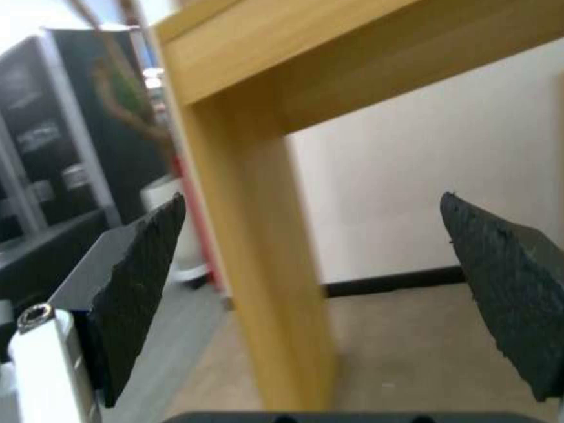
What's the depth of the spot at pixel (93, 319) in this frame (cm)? 7.1 centimeters.
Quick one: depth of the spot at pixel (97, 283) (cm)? 7.7 centimeters.
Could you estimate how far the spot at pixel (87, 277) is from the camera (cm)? 8.1 centimeters.
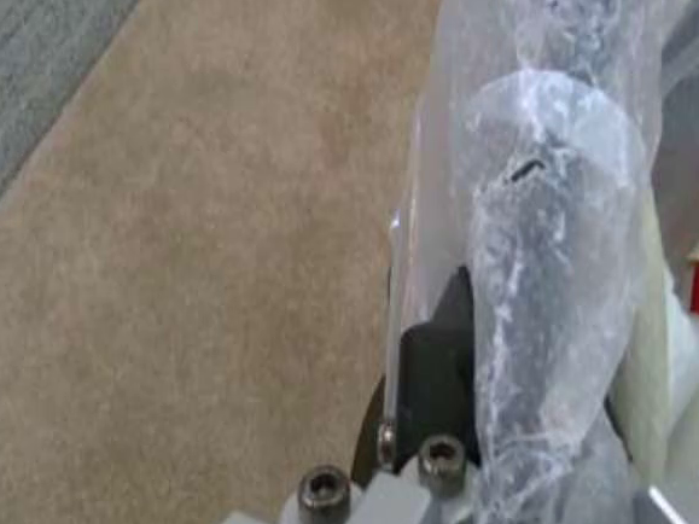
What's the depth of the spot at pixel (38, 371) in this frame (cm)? 47.8 centimeters.
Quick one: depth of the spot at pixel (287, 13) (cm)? 69.1 centimeters.
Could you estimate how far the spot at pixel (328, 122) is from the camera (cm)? 61.1 centimeters.
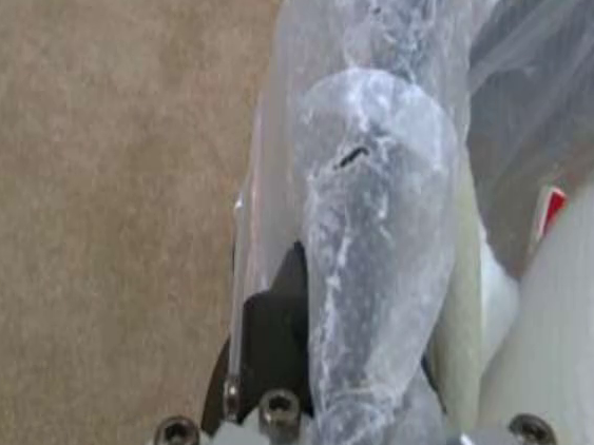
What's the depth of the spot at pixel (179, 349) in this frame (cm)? 42.8 centimeters.
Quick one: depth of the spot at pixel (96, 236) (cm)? 45.6 centimeters.
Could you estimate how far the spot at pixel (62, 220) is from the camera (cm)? 45.6 centimeters.
